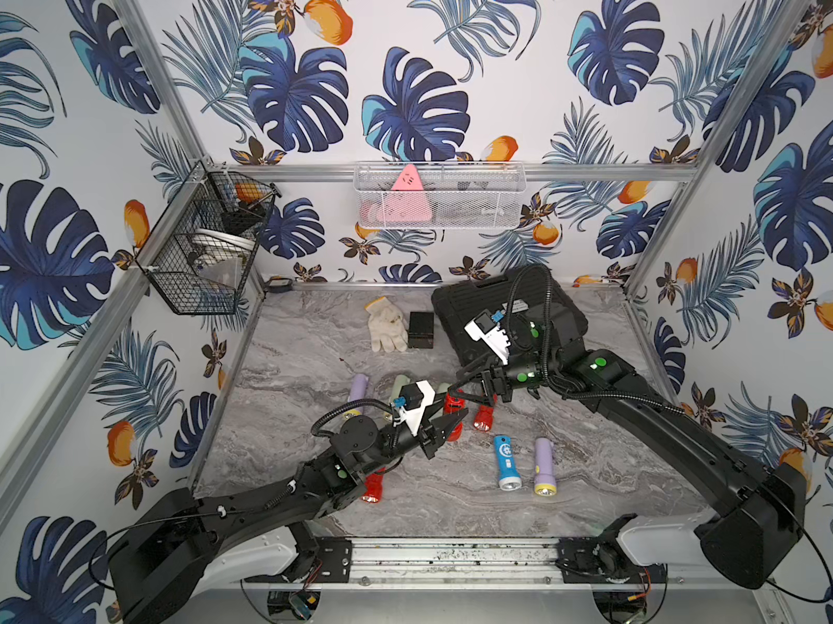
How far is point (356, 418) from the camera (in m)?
0.591
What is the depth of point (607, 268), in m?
1.249
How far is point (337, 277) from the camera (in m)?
1.276
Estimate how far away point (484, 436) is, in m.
0.926
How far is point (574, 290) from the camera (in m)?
1.245
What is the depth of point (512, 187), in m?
0.965
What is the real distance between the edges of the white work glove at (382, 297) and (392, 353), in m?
0.195
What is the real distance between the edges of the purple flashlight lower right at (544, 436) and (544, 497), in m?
0.132
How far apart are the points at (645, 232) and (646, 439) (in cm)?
78.6
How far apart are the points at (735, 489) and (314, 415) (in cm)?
81.8
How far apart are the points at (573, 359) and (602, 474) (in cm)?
43.3
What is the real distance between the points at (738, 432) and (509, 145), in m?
0.816
